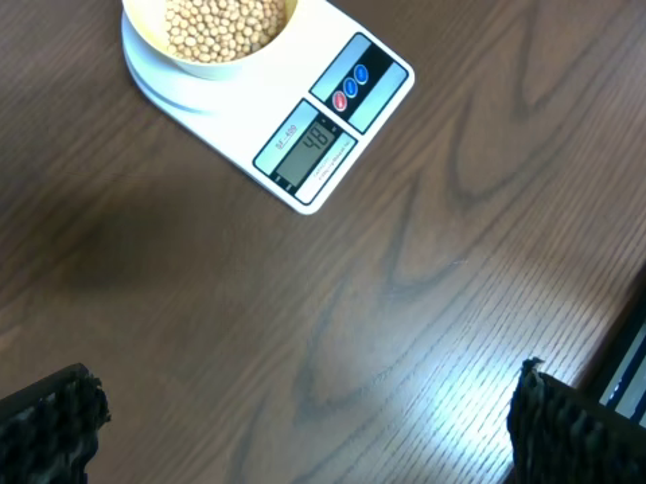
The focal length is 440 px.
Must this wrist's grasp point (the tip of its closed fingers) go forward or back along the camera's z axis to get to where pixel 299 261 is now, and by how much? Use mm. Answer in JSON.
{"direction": "forward", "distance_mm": 253}

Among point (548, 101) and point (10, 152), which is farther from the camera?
point (548, 101)

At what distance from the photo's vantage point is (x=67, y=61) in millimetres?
358

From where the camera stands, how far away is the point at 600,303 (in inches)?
14.22

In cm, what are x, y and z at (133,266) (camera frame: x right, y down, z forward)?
(-14.9, 2.0, 33.9)

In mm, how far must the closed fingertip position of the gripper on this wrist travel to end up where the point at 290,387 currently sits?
253

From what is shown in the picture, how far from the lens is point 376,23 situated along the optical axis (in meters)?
0.381

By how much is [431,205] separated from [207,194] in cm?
18.2

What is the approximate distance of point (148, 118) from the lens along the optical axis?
35.6 centimetres

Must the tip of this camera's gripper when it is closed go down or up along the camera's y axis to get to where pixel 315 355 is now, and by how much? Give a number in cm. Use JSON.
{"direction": "down", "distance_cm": 5.4}

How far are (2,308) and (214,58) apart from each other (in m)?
0.250

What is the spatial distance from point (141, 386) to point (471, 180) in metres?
0.310

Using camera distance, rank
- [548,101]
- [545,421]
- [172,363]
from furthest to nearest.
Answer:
[548,101], [172,363], [545,421]

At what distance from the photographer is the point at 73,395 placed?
8.7 centimetres

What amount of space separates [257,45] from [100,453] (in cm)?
32.3

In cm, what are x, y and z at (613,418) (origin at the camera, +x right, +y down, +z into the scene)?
(4.8, 2.9, 7.3)

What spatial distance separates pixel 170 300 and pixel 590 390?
1.098 ft

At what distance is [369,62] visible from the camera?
35.5 cm

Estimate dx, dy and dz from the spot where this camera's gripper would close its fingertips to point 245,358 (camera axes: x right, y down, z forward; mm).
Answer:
(-56, 56, 240)

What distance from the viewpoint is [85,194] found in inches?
13.53

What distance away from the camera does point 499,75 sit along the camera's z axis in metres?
0.382

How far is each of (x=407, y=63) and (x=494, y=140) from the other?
0.326 ft

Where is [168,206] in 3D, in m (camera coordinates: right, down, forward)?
(-0.124, -0.029, 0.347)

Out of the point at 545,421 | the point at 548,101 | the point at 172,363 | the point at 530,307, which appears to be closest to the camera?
the point at 545,421

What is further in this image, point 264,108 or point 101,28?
point 101,28

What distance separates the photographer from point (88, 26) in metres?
0.363
